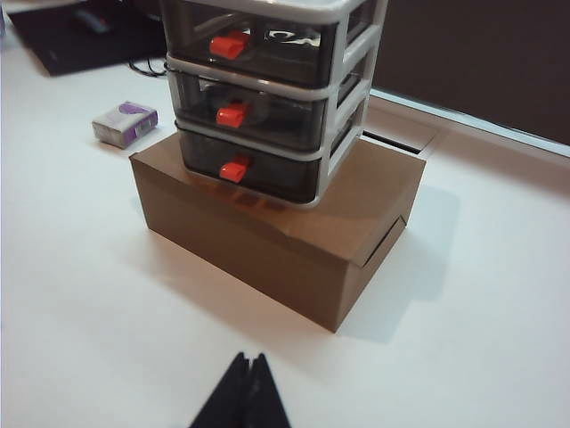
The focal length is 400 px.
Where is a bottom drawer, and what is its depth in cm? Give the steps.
Position in the image: (276, 176)
Edge pixels: (181, 154), (317, 183)
Size in the image = √((317 − 181)² + (183 − 154)²) = 139 px
Actual size ≈ 12.0 cm
Depth = focal length × actual size ÷ size in the image = 400 × 12.0 ÷ 139 = 34.5 cm
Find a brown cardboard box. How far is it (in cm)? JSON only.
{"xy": [312, 259], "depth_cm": 31.8}
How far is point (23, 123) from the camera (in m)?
0.591
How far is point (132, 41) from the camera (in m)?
0.792
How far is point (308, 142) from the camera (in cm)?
30.1
